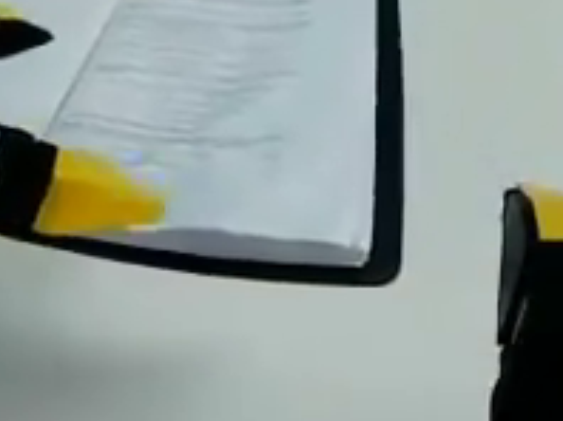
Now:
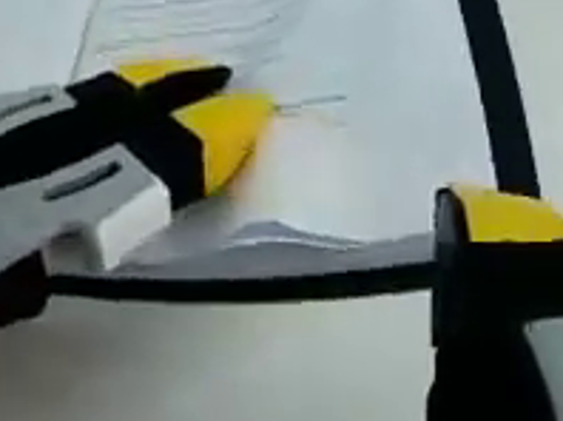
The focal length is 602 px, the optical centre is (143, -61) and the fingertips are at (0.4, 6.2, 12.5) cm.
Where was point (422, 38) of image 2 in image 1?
[343, 130]
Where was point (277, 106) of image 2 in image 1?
[226, 141]
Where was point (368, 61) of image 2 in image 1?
[301, 130]
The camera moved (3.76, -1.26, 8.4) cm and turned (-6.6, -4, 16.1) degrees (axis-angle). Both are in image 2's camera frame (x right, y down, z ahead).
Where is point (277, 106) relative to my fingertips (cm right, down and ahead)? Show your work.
Match in image 1: (226, 141)
Lens distortion: small
Without the rotation = (226, 141) rotated by (6.6, 4, -16.1) degrees = (309, 34)
Disparity in y = 34 − 106 = -72 px
Pixels from centre = 34 − (-61) = 95 px
Depth = (focal length × move down − pixels from centre × move ahead) ÷ disparity = (602 × (-1.26) − 95 × 8.4) ÷ (-72) = (-758.52 − 798) ÷ (-72) = -1556.52 ÷ (-72) = 21.6 cm
Right of the camera ≈ 5.0 cm
Down from the camera ≈ 6.3 cm
From the fingertips = (right, down, depth) − fingertips = (5.0, 6.3, 21.6) − (0.4, 6.2, 12.5) = (4.6, 0.1, 9.1) cm
Between the fingers? no
